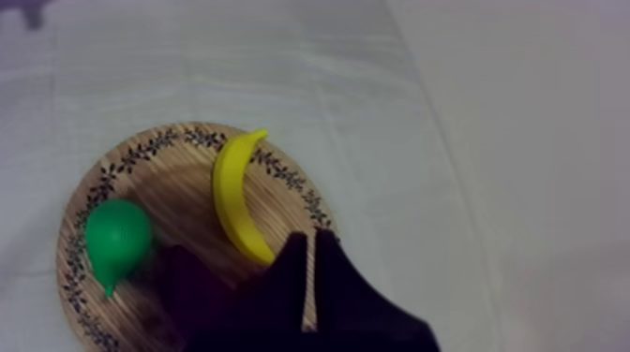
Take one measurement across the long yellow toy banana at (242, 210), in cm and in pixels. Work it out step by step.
Physical size ≈ 12.2 cm
Edge pixels: (238, 135), (245, 255)
Apparent size = √((245 - 238)² + (255 - 135)²) = 120 px
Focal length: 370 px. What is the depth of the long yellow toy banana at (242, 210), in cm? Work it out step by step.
Depth = focal length · physical size / apparent size = 370 · 12.2 / 120 = 37.6 cm
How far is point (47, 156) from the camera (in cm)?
29.8
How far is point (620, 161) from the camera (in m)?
0.356
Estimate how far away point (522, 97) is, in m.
0.448
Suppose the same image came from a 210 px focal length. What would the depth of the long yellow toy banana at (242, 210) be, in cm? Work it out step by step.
Depth = focal length · physical size / apparent size = 210 · 12.2 / 120 = 21.4 cm
